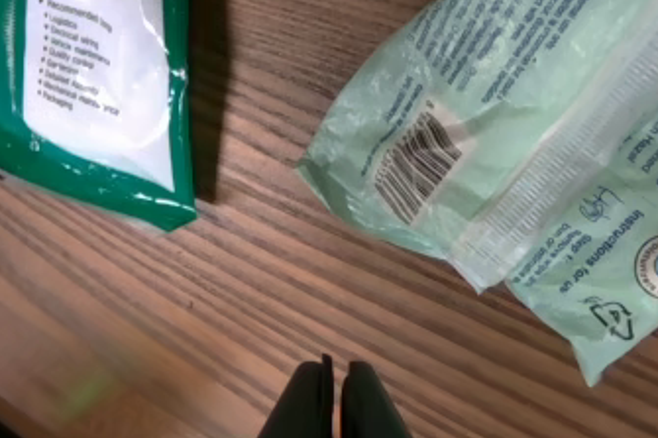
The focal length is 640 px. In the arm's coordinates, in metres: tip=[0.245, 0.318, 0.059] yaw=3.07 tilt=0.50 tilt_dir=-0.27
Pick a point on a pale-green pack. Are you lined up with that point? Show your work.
Pale-green pack: pixel (657, 61)
Going straight down, the gripper lands at: (441, 261)
Offset right in the image ≈ 0.034 m
Offset up in the image ≈ 0.046 m
Image right, in the arm's axes = (cos(yaw), sin(yaw)) = (cos(3.07), sin(3.07)) = (-0.997, 0.072)
Image up, in the arm's axes = (-sin(yaw), cos(yaw)) = (-0.072, -0.997)
Move = offset right × image right + offset up × image up = 0.034 × (-0.997, 0.072) + 0.046 × (-0.072, -0.997) = (-0.037, -0.043) m
New position = tip + move = (0.245, 0.318) + (-0.037, -0.043) = (0.208, 0.275) m
Distance to move = √((-0.037)² + (-0.043)²) = 0.057 m
Lined up (within 0.02 m)? 0.057 ≥ 0.02, so no
